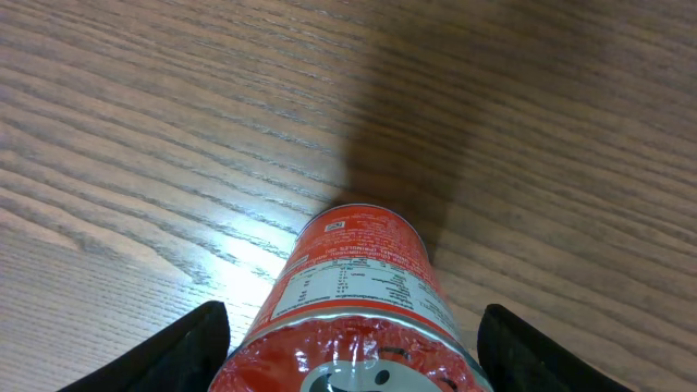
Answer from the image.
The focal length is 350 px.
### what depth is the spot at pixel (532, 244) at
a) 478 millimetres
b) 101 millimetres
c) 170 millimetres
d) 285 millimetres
c

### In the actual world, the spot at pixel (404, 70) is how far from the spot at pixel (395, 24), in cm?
2.0 centimetres

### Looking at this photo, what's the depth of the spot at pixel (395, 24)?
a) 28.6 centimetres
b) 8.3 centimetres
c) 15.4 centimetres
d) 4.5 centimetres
c

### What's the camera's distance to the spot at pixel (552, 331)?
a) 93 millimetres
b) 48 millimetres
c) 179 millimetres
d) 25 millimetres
c

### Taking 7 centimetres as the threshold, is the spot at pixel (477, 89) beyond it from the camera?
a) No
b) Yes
b

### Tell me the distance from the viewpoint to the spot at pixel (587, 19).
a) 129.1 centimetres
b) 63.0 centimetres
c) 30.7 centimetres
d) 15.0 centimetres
d

